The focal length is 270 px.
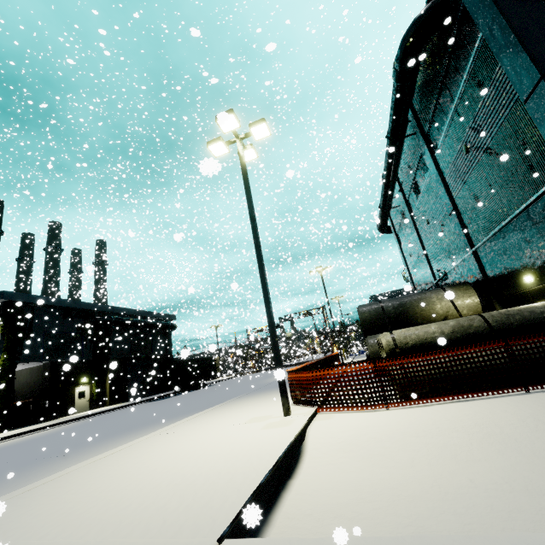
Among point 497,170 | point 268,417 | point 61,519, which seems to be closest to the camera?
point 61,519

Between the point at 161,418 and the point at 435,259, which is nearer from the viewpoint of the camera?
the point at 161,418

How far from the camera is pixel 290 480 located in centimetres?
471

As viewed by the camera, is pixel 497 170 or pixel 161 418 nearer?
pixel 497 170

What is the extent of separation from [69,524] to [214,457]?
223 cm

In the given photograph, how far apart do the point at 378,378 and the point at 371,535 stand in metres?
4.37

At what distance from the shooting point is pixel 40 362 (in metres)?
24.2

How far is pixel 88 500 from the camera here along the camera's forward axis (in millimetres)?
4262

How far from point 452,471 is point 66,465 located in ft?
31.9

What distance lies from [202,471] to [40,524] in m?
2.15

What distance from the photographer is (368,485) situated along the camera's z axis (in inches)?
159

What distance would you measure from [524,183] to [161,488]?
43.3 feet

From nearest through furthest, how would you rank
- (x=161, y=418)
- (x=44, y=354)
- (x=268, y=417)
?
(x=268, y=417) → (x=161, y=418) → (x=44, y=354)

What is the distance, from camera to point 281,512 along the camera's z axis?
3.75 meters

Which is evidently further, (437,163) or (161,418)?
(437,163)

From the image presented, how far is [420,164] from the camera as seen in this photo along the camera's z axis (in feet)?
61.1

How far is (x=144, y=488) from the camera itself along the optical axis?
4274mm

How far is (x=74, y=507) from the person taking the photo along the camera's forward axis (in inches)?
159

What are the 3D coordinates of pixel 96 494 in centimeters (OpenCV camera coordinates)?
(-286, 360, 445)

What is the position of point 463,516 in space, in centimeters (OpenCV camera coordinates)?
(211, 270, 303)

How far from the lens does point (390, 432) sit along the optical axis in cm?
524

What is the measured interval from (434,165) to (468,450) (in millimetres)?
15715

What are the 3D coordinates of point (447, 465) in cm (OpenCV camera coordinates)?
(266, 293, 416)
